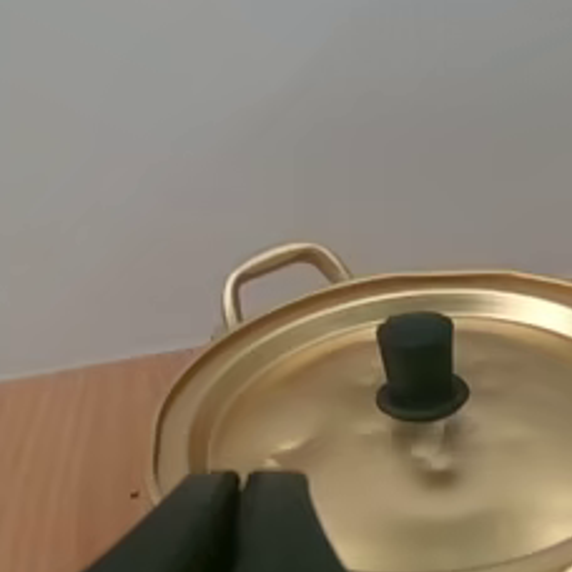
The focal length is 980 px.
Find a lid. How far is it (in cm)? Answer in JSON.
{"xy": [533, 397], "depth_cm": 29.1}
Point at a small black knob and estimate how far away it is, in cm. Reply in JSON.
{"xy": [420, 367], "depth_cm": 28.1}
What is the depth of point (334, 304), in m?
0.36
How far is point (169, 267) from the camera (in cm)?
48.4
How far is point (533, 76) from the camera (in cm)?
47.0
